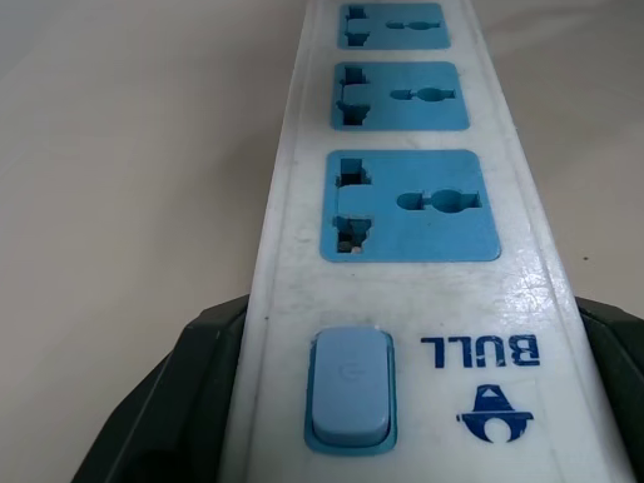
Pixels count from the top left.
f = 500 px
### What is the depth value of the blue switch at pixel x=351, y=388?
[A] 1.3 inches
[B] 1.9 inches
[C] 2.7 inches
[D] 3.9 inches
C

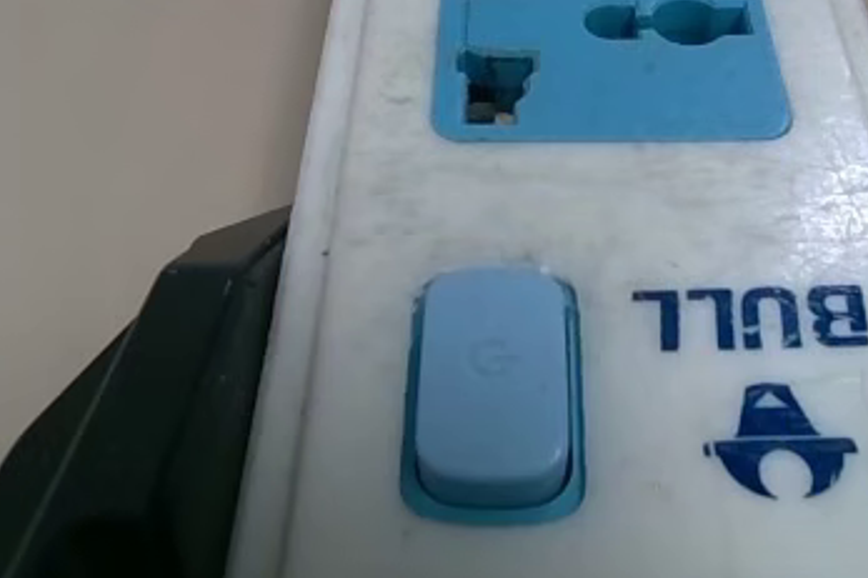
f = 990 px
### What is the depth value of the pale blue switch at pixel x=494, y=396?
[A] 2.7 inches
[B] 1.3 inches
A

